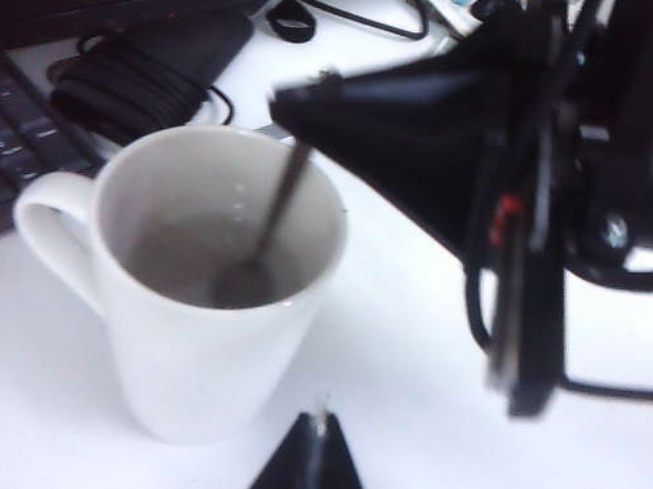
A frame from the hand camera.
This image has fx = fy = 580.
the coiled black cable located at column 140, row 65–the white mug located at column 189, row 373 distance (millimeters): 227
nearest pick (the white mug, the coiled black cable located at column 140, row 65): white mug
